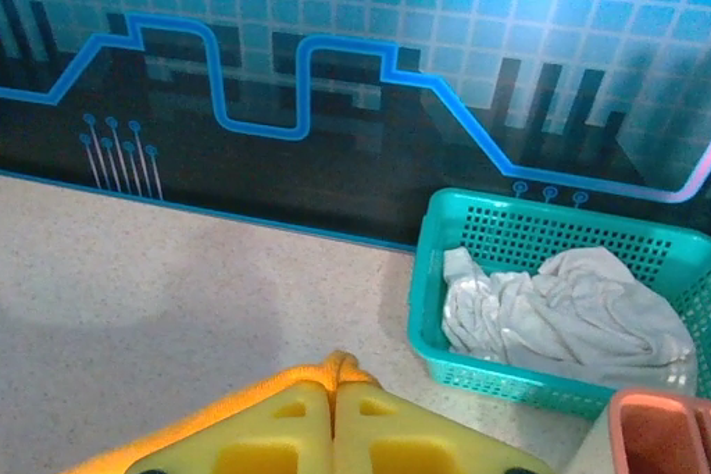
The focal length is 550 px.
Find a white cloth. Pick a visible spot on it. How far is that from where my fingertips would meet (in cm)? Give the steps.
Where the fingertips would meet: pixel (333, 410), depth ≈ 9.3 cm
White cloth: pixel (578, 320), depth ≈ 63.7 cm
Forward = object depth - fingertip depth = 63.7 - 9.3 = 54.4 cm
Right of the fingertips ≈ 29.6 cm
Down from the fingertips ≈ 9.7 cm
Straight-line distance = sqrt(forward^2 + right^2 + down^2) = sqrt(54.4^2 + 29.6^2 + 9.7^2) = 62.7 cm
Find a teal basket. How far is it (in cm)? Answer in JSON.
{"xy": [510, 234], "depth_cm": 71.4}
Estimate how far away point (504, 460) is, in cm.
6.4
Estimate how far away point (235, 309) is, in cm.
69.7
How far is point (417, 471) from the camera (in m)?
0.072
